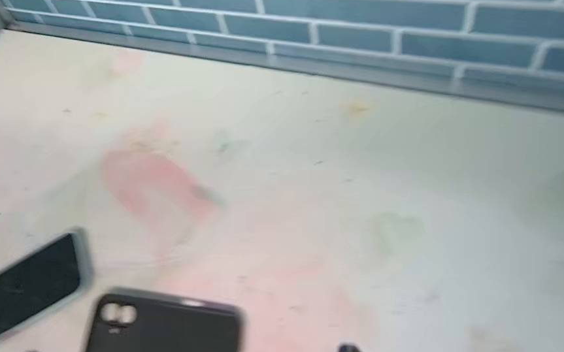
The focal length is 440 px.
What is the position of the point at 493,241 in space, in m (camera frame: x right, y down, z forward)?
(0.170, 0.048, 0.433)

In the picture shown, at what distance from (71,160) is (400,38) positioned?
16.54 inches

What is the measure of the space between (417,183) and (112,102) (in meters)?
0.387

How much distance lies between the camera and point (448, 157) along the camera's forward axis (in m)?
0.475

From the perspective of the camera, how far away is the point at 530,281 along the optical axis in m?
0.415

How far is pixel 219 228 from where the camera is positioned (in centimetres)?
46.8

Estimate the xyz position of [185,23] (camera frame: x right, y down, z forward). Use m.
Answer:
(-0.136, -0.203, 0.601)

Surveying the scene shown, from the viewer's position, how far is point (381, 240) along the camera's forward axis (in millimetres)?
444

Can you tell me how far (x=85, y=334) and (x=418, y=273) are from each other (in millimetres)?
317

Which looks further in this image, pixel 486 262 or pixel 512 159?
pixel 512 159

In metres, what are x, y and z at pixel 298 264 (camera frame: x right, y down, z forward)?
(0.010, 0.076, 0.441)

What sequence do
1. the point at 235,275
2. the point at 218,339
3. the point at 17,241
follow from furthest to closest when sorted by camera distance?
1. the point at 17,241
2. the point at 235,275
3. the point at 218,339

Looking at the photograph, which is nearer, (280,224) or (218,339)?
(218,339)

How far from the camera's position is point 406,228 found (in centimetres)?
44.7

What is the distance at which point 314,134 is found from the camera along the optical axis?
507 mm

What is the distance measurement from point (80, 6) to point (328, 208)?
0.495 metres

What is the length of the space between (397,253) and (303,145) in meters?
0.138

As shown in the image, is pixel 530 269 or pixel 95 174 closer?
pixel 530 269

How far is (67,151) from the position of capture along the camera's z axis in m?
0.548

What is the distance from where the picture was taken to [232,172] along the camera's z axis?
1.634ft

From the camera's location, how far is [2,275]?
18.14 inches

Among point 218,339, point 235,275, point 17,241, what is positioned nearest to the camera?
point 218,339

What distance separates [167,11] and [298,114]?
0.795ft
